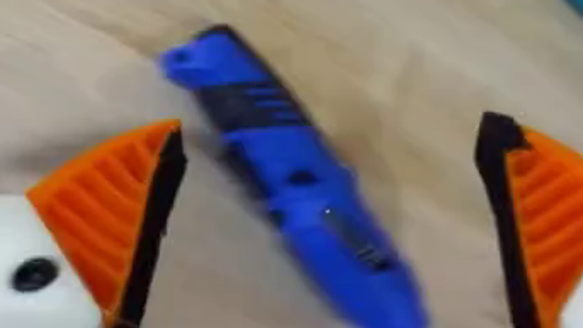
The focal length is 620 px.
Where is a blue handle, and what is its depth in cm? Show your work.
Pixel: (299, 180)
Endpoints: (271, 216), (342, 166)
Size in the image = √((342 - 271)² + (216 - 166)²) = 87 px
Physical size ≈ 4.5 cm
Depth = focal length · physical size / size in the image = 620 · 4.5 / 87 = 32.1 cm
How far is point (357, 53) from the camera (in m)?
0.376
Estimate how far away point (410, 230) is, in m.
0.380
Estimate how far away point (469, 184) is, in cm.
39.9
